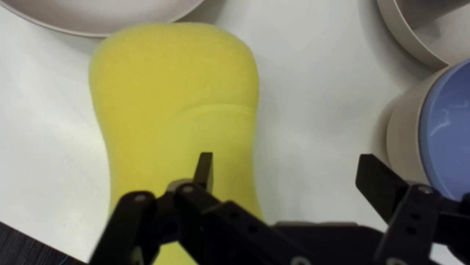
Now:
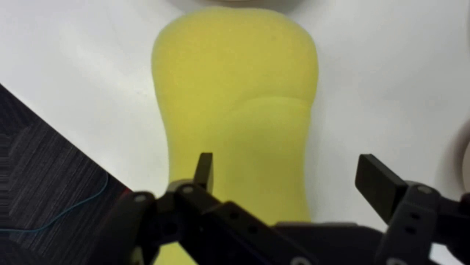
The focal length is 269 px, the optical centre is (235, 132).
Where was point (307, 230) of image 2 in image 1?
on the gripper
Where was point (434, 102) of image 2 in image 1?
[352, 97]
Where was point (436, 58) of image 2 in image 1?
[343, 57]
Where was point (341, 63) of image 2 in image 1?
hidden
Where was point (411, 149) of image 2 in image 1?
[341, 146]
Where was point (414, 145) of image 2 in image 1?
[343, 142]
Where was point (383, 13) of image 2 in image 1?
[283, 25]
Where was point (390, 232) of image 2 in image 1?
on the gripper
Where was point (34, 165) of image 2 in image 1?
out of view
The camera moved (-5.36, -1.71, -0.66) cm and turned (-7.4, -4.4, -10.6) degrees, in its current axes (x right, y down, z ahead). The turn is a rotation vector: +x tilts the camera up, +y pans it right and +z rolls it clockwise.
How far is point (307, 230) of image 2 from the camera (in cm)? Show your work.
In image 1: it moves with the camera, so can't triangulate
Depth: about 9.4 cm
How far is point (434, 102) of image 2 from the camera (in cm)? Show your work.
In image 1: (352, 97)
Lens distortion: small
Without the rotation = (352, 97) rotated by (7.4, 4.4, 10.6) degrees = (388, 85)
Parallax in x = 388 - 434 = -46 px
Pixels from centre = 388 - 235 = 153 px
Depth = (focal length * move right - pixels from centre * move ahead) / parallax = (269 * (-5.36) - 153 * (-0.66)) / (-46) = (-1441.84 - (-100.98)) / (-46) = -1340.86 / (-46) = 29.1 cm
